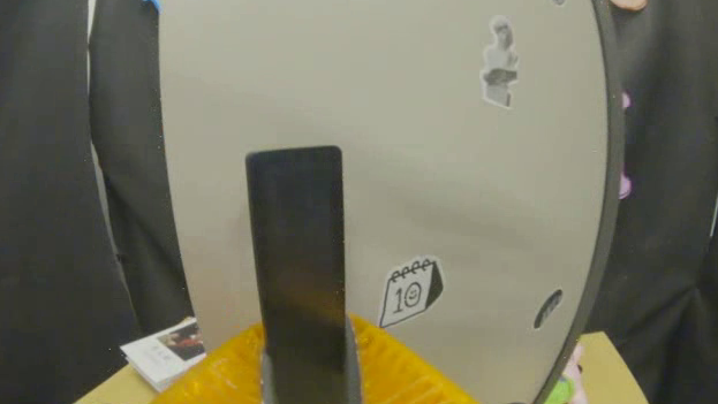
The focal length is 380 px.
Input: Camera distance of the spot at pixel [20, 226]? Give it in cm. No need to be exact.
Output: About 60 centimetres.
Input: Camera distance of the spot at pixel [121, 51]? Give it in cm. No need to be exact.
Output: About 71 centimetres.
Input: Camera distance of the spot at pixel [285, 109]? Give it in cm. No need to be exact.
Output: About 11 centimetres.
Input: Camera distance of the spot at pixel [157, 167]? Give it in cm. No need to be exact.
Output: About 77 centimetres.
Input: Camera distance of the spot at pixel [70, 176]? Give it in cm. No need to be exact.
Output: About 71 centimetres.
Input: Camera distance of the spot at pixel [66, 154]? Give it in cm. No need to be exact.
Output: About 69 centimetres.
